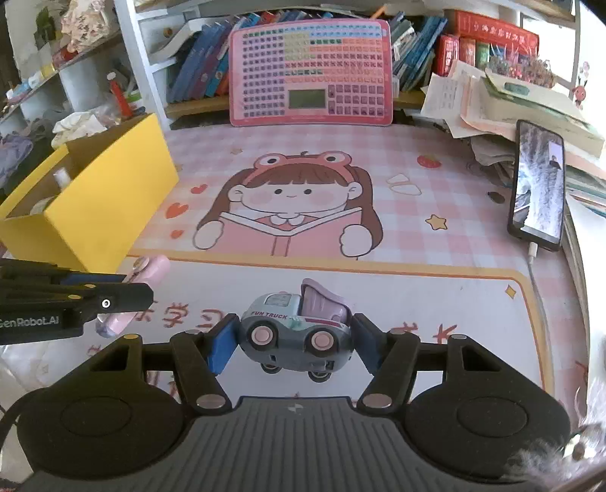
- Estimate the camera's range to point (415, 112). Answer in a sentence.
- In camera coordinates, point (415, 112) has a depth of 46.7 centimeters.
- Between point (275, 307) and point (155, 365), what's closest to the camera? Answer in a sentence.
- Measured from the camera, the closer of point (275, 307) and point (155, 365) is point (155, 365).
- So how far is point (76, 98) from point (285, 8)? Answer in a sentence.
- The distance separating point (76, 98) and point (285, 8) is roughly 73.4 centimeters.
